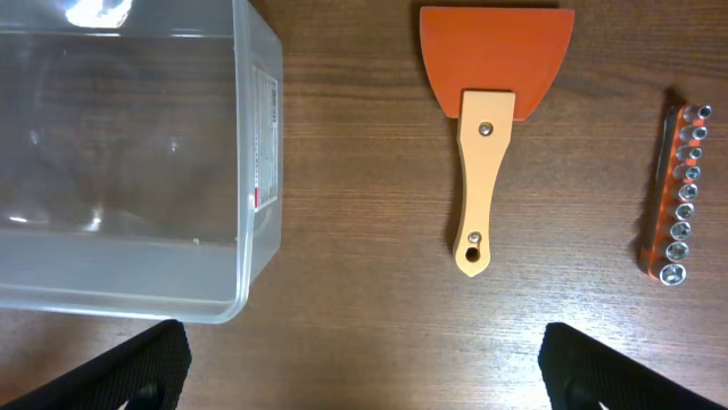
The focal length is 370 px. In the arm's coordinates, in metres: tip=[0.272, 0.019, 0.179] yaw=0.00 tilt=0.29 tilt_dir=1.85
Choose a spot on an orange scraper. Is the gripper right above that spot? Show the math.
Orange scraper: at (494, 49)
Where the gripper would land: (382, 213)
Offset right in the picture ≈ 0.072 m
Offset up in the picture ≈ 0.115 m
Picture right, in the arm's axes = (cos(yaw), sin(yaw)) = (cos(0.00), sin(0.00)) = (1.000, 0.000)
Picture up, in the arm's axes = (-sin(yaw), cos(yaw)) = (0.000, 1.000)
Move = offset right × picture right + offset up × picture up = 0.072 × (1.000, 0.000) + 0.115 × (0.000, 1.000) = (0.072, 0.115) m
Goal = tip + move = (0.272, 0.019) + (0.072, 0.115) = (0.344, 0.134) m
Length of the move = √(0.072² + 0.115²) = 0.136 m
Lined up (within 0.02 m)? 0.136 ≥ 0.02, so no
